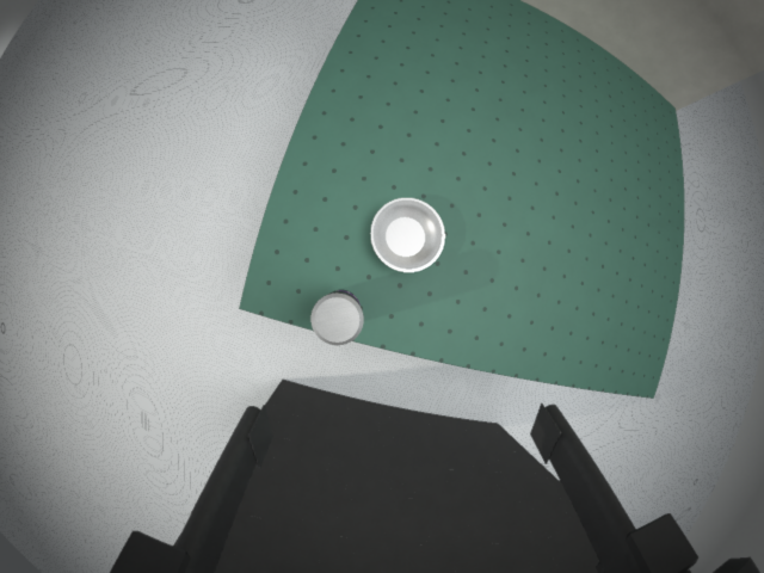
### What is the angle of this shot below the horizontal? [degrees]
84°.

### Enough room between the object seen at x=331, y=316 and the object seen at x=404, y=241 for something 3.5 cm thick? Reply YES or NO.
YES.

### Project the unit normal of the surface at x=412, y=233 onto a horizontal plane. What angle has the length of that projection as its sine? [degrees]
0°.

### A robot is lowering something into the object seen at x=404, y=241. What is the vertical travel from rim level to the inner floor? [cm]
2.4 cm.

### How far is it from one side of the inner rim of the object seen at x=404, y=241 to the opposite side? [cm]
9.6 cm.

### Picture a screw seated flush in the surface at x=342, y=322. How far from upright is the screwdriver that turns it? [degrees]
0°.

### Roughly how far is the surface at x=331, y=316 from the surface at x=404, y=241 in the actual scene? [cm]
18.5 cm.

